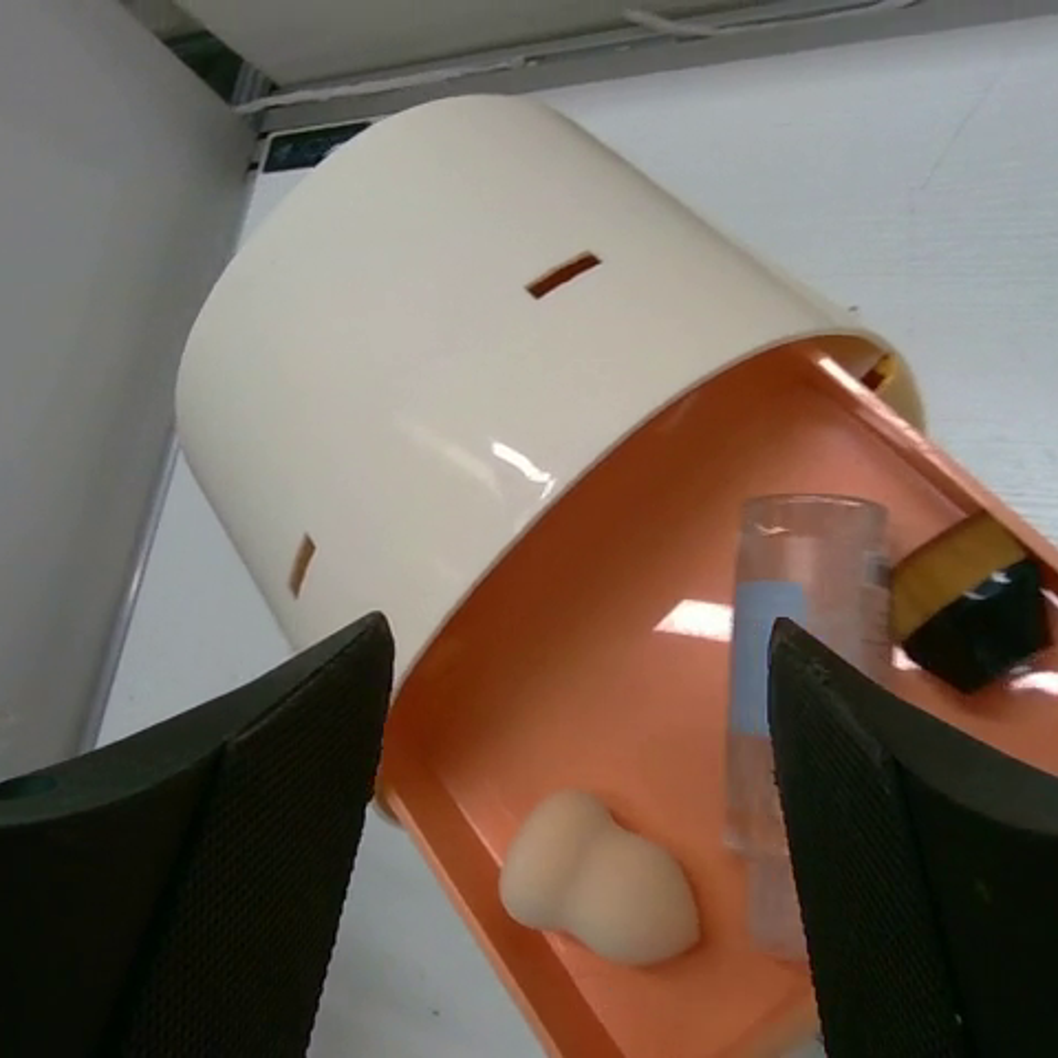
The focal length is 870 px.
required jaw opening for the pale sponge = 3 cm
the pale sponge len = 6 cm
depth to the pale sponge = 24 cm
